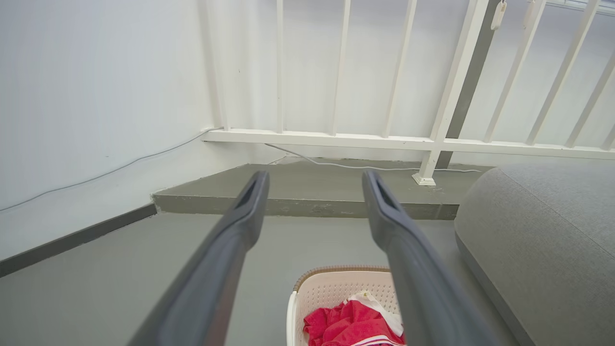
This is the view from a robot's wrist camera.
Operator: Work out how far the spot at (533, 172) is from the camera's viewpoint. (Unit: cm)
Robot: 50.4 cm
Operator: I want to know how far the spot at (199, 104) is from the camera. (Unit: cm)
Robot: 76.4 cm
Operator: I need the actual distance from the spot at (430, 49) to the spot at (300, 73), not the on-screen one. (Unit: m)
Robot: 0.531 m
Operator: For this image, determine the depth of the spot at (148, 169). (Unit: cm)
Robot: 73.5 cm
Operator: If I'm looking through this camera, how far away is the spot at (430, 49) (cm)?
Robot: 92.2 cm
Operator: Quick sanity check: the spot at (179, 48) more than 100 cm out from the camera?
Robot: no
